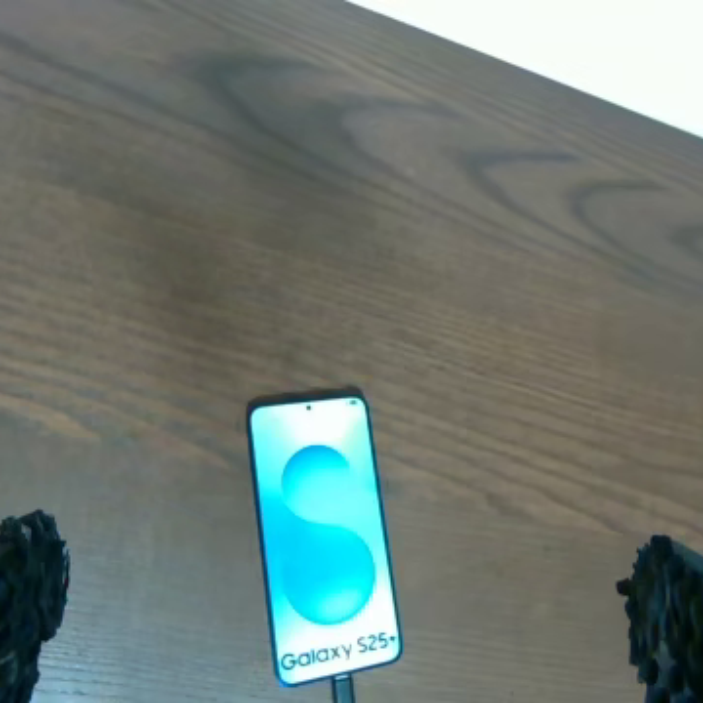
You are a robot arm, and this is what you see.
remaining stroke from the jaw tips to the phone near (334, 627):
183 millimetres
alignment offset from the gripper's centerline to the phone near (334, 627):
left 6 millimetres, then down 226 millimetres
